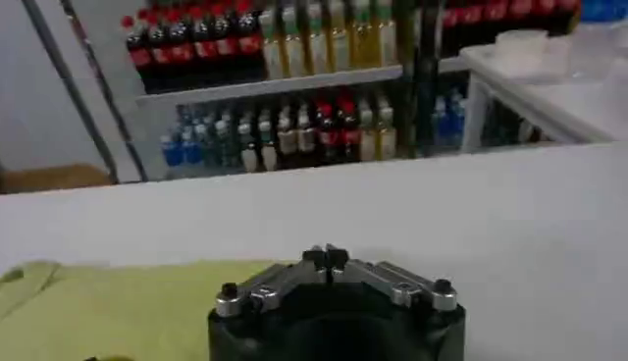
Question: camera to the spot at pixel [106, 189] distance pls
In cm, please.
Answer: 42.3cm

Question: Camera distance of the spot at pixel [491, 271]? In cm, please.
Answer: 24.3cm

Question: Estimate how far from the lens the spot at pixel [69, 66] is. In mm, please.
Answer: 1627mm

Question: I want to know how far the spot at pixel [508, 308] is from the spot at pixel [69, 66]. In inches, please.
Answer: 82.5in

